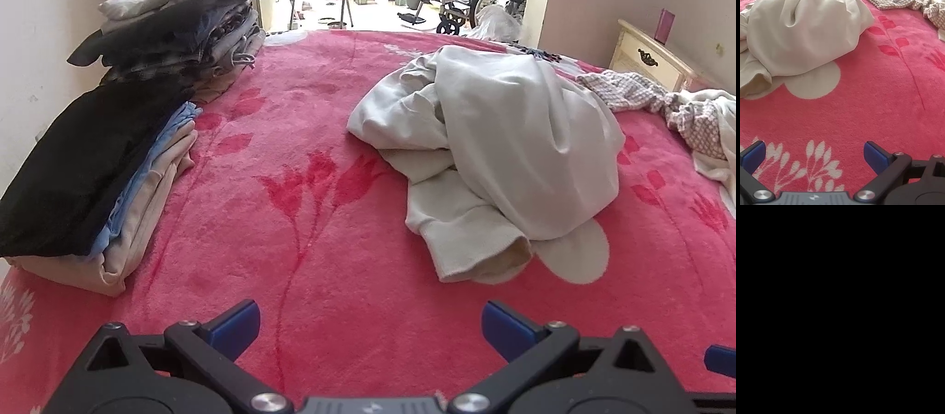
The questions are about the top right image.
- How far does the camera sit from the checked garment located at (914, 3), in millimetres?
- 546 mm.
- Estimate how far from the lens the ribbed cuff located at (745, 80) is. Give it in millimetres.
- 242 mm.
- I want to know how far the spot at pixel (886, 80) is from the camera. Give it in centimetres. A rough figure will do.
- 30 cm.
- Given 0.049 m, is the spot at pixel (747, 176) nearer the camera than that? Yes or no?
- No.
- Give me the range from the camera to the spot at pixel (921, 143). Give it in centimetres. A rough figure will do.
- 24 cm.
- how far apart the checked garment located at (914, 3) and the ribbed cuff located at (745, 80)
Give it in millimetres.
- 625 mm.
